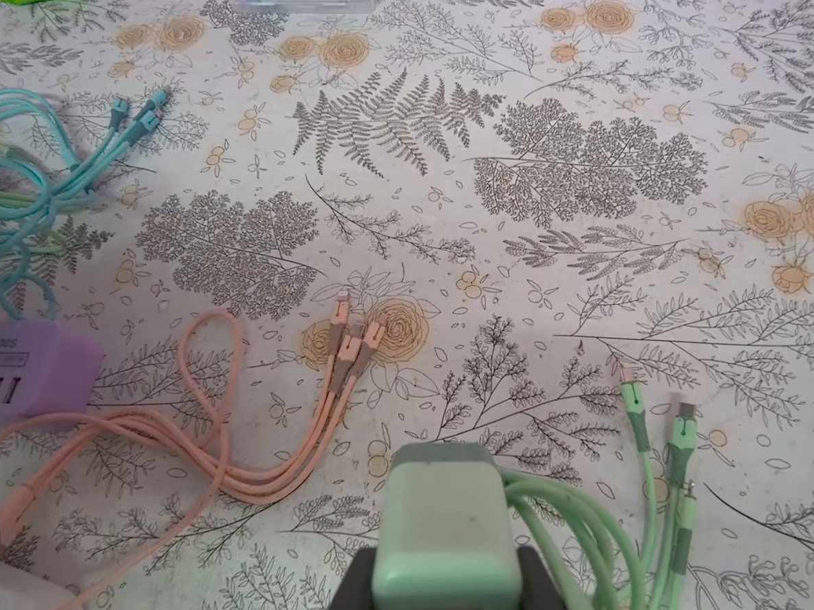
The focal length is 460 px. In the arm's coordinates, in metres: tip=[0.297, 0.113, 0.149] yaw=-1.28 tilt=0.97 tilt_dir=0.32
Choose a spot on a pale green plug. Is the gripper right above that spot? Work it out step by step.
Pale green plug: pixel (446, 527)
Going straight down, the gripper lands at: (443, 577)
Error right in the picture ≈ 0.001 m
Error up in the picture ≈ 0.008 m
Picture right, in the arm's axes = (cos(yaw), sin(yaw)) = (cos(-1.28), sin(-1.28)) = (0.287, -0.958)
Picture up, in the arm's axes = (-sin(yaw), cos(yaw)) = (0.958, 0.287)
Move = error right * picture right + error up * picture up = 0.001 * (0.287, -0.958) + 0.008 * (0.958, 0.287) = (0.008, 0.001) m
New position = tip + move = (0.297, 0.113) + (0.008, 0.001) = (0.305, 0.114) m
Length of the move = sqrt(0.008^2 + 0.001^2) = 0.008 m
Lined up (within 0.02 m)? 0.008 < 0.02, so yes
